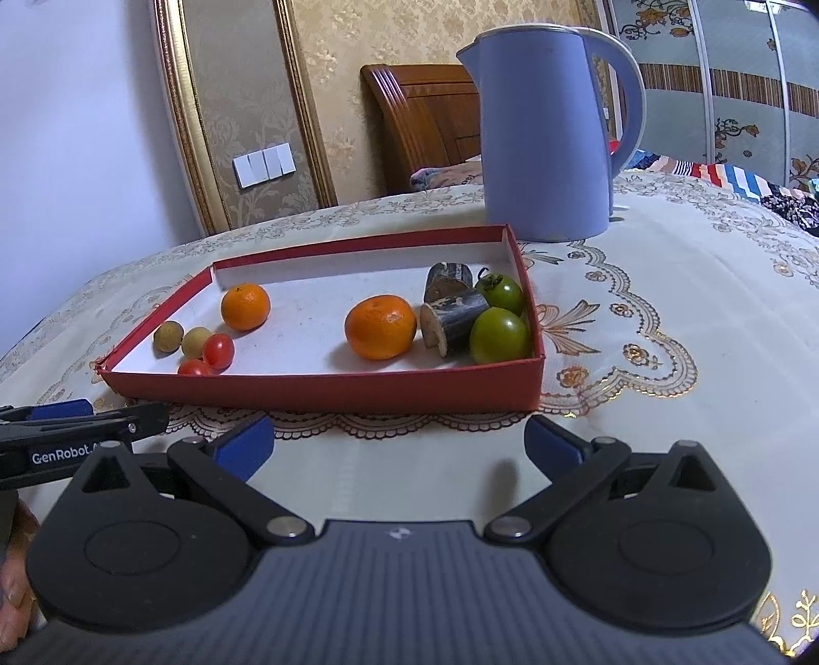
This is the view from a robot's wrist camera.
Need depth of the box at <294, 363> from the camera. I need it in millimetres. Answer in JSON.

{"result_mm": 253}

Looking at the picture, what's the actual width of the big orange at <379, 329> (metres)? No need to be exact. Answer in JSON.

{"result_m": 0.04}

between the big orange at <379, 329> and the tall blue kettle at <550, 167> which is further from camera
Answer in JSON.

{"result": "tall blue kettle"}

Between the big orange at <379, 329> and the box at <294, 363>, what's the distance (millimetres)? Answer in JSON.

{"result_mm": 72}

